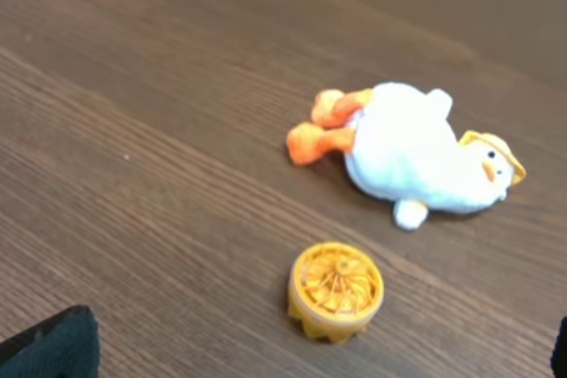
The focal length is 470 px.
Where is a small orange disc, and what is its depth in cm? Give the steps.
Location: (335, 290)
Edges: (335, 241), (335, 342)
Size in the image = 342 - 241 = 101 px
Physical size ≈ 5.5 cm
Depth = focal length · physical size / size in the image = 470 · 5.5 / 101 = 25.6 cm
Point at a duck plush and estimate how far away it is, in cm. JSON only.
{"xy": [422, 163], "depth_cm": 30.8}
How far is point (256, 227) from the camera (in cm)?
29.7
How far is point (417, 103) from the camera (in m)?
0.322
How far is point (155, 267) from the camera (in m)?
0.259
